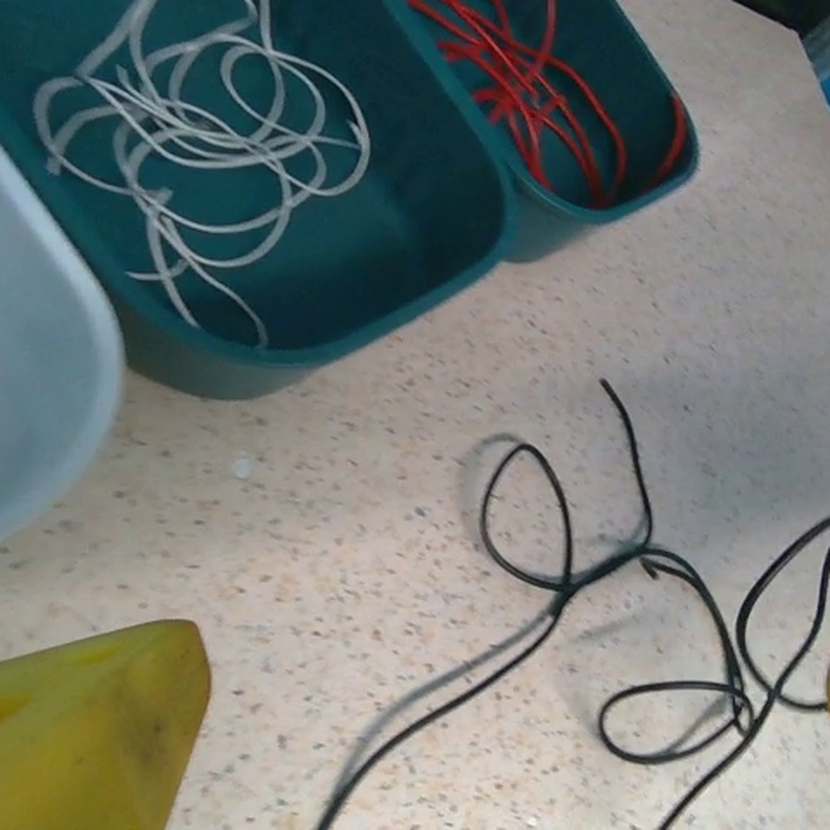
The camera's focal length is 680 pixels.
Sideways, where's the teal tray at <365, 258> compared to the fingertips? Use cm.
Roughly 6.9 centimeters to the left for the teal tray at <365, 258>.
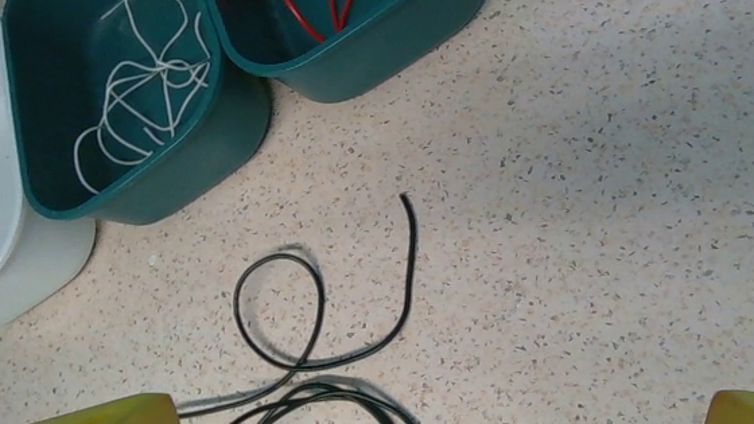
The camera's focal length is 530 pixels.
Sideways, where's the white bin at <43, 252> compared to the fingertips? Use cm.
Roughly 26.3 centimeters to the left for the white bin.
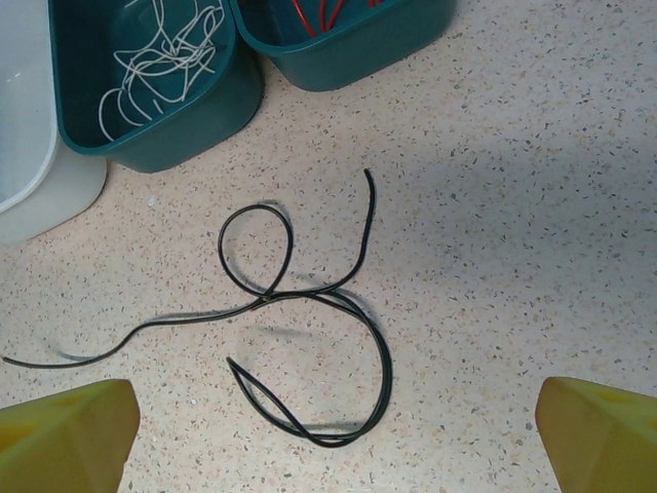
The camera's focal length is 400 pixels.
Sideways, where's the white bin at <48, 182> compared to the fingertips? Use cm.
Roughly 22.8 centimeters to the left for the white bin.
